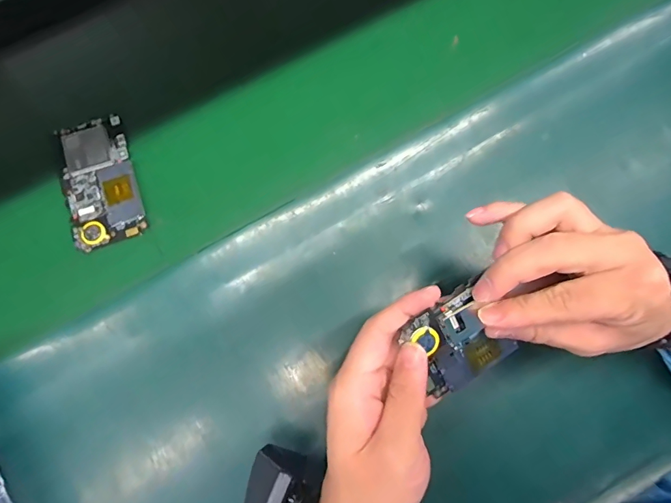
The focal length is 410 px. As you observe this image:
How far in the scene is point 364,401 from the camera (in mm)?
240

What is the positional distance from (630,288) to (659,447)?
218 millimetres

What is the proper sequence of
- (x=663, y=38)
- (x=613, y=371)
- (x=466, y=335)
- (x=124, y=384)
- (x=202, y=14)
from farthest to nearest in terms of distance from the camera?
(x=202, y=14)
(x=663, y=38)
(x=613, y=371)
(x=124, y=384)
(x=466, y=335)

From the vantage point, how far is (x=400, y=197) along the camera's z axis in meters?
0.38

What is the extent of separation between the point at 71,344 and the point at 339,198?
0.26 metres

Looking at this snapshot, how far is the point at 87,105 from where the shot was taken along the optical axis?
0.56 m

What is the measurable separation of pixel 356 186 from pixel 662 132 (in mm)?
308

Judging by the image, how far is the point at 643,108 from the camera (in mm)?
409

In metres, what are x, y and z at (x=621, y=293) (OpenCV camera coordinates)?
(0.161, 0.024, 0.233)

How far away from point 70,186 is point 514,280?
0.38 meters

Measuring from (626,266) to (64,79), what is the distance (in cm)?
64.0

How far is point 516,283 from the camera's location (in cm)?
24.3

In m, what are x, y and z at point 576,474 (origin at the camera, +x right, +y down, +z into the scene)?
(0.210, 0.194, 0.360)

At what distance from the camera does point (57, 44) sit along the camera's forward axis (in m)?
0.52

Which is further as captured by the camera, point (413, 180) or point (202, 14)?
point (202, 14)

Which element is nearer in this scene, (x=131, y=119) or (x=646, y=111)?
(x=646, y=111)

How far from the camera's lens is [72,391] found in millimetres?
336

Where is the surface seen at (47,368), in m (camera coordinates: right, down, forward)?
(-0.236, 0.096, 0.339)

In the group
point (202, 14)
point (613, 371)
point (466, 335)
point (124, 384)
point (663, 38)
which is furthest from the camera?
point (202, 14)

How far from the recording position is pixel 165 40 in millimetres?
592

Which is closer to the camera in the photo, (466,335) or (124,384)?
(466,335)

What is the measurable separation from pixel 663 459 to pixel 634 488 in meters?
0.04

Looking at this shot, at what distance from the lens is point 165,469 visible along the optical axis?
33.3 centimetres
